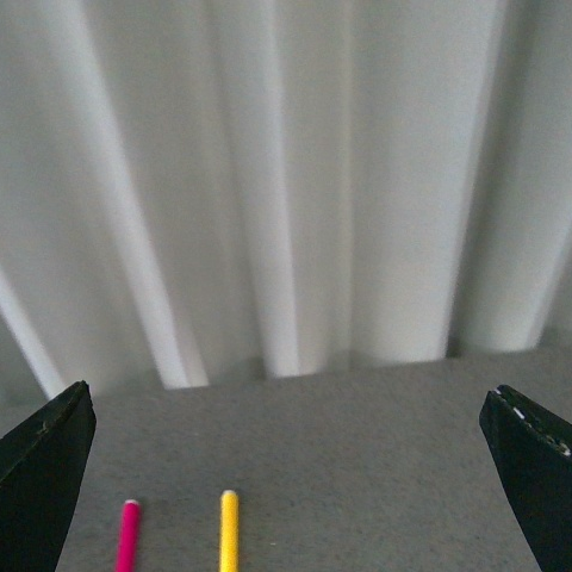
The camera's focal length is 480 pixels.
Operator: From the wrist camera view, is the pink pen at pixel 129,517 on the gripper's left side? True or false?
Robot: True.
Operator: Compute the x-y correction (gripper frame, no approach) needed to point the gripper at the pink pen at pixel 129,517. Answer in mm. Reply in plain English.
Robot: In the end effector's frame, pointing the fingers straight at the pink pen at pixel 129,517 calls for a shift of 120 millimetres to the left and 366 millimetres down.
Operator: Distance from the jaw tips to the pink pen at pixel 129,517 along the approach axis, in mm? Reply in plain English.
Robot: Only counting the approach direction, the pink pen at pixel 129,517 is forward of the fingertip plane by 222 millimetres.
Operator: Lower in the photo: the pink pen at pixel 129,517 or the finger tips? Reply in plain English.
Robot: In the photo, the pink pen at pixel 129,517 appears lower than the finger tips.
